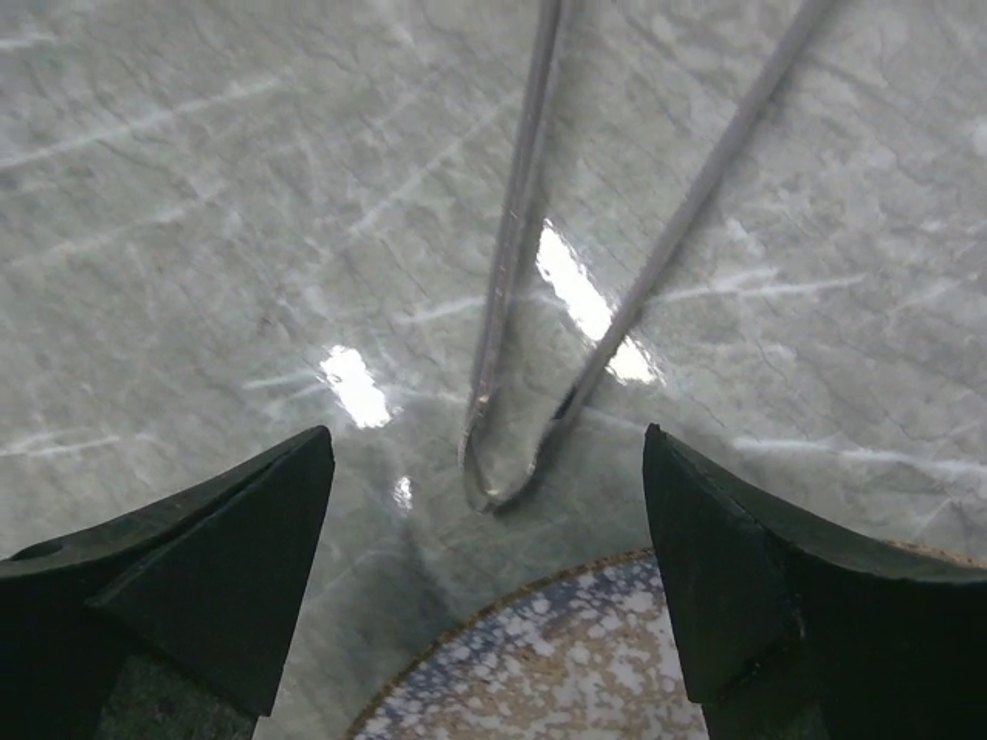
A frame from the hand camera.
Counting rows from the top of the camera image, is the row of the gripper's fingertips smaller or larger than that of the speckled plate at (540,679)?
smaller
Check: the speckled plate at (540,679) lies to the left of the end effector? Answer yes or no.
no
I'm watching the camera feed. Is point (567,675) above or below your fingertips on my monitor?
below
